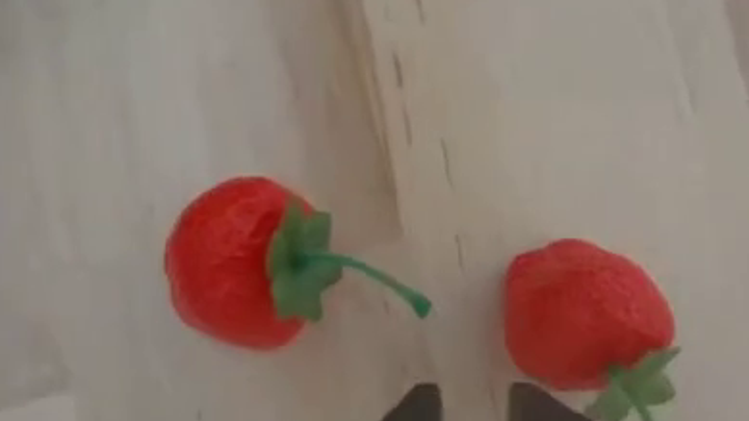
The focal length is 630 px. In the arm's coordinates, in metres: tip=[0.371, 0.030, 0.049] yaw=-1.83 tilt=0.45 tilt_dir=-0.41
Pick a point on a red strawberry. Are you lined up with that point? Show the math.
Red strawberry: at (255, 266)
Going straight down, the gripper lands at: (444, 383)
Error right in the picture ≈ -0.045 m
Error up in the picture ≈ 0.026 m
Picture right, in the arm's axes = (cos(yaw), sin(yaw)) = (cos(-1.83), sin(-1.83)) = (-0.256, -0.967)
Picture up, in the arm's axes = (-sin(yaw), cos(yaw)) = (0.967, -0.256)
Move = error right · picture right + error up · picture up = -0.045 · (-0.256, -0.967) + 0.026 · (0.967, -0.256) = (0.037, 0.037) m
New position = tip + move = (0.371, 0.030) + (0.037, 0.037) = (0.408, 0.067) m
Length of the move = √(0.037² + 0.037²) = 0.052 m
Lined up (within 0.02 m)? 0.052 ≥ 0.02, so no
